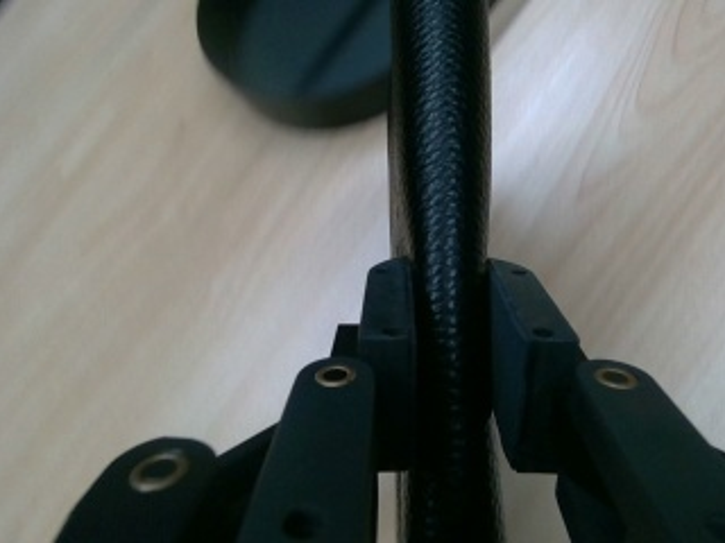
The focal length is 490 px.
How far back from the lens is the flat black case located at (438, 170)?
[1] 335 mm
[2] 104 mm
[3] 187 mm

[2] 104 mm

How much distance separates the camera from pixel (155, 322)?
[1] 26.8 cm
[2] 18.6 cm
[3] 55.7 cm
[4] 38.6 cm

[1] 26.8 cm

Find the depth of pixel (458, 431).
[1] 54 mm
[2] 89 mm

[2] 89 mm

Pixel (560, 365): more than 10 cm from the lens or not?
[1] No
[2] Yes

[1] No

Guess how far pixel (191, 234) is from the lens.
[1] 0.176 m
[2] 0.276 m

[2] 0.276 m

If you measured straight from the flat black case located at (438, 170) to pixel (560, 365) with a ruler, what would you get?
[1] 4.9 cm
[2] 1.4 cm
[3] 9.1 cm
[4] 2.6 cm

[1] 4.9 cm

